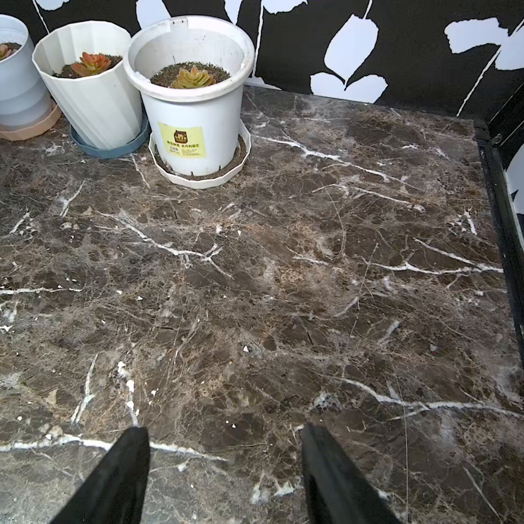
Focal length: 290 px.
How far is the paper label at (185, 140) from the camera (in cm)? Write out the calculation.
True size ≈ 6.1 cm
Edges: (162, 138), (204, 143)
Size in the image = √((204 − 162)² + (143 − 138)²) = 42 px
Depth = focal length × true size / size in the image = 290 × 6.1 / 42 = 42.1 cm
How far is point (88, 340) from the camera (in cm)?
35.8
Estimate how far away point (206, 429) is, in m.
0.316
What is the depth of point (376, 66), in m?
0.529
